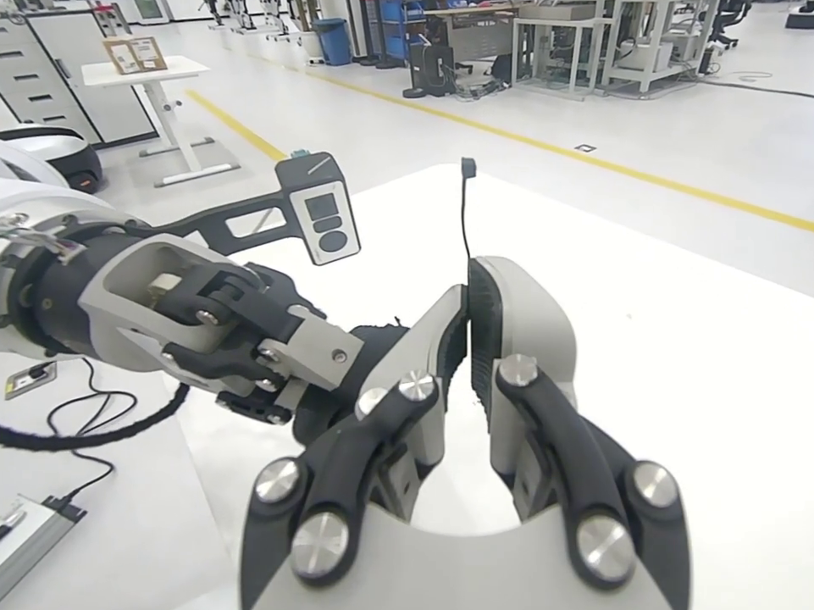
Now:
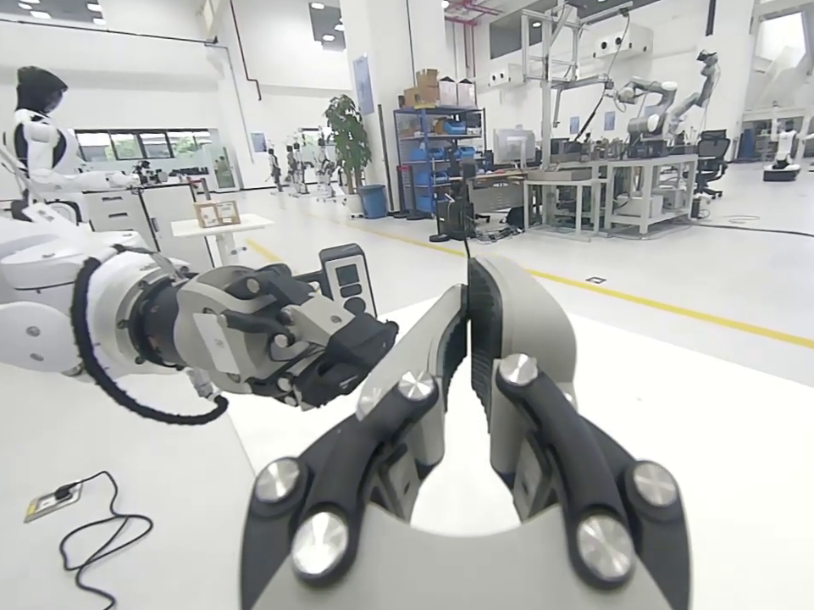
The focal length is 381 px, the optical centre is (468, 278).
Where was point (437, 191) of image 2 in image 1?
[410, 31]
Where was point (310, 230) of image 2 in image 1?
[264, 78]
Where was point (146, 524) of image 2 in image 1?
[130, 400]
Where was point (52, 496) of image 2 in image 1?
[27, 375]
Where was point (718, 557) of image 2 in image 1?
[706, 516]
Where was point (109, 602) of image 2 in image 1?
[108, 468]
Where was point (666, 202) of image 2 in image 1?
[675, 51]
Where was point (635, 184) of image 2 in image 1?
[643, 26]
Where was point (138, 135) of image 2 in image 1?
out of view
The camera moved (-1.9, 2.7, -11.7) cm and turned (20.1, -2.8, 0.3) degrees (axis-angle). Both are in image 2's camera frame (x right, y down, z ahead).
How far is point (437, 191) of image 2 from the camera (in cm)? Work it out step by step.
Same point in image 1: (410, 31)
Lens distortion: small
Without the rotation = (410, 31) rotated by (-20.1, 2.8, -0.3) degrees = (435, 192)
Shift in x = 435 - 437 = -2 px, too small to triangulate
Estimated depth ≈ 476.2 cm
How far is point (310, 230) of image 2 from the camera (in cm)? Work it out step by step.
Same point in image 1: (264, 78)
Lens distortion: small
Without the rotation = (264, 78) rotated by (-20.1, 2.8, -0.3) degrees = (307, 231)
Shift in x = 307 - 310 = -3 px, too small to triangulate
Estimated depth ≈ 530.2 cm
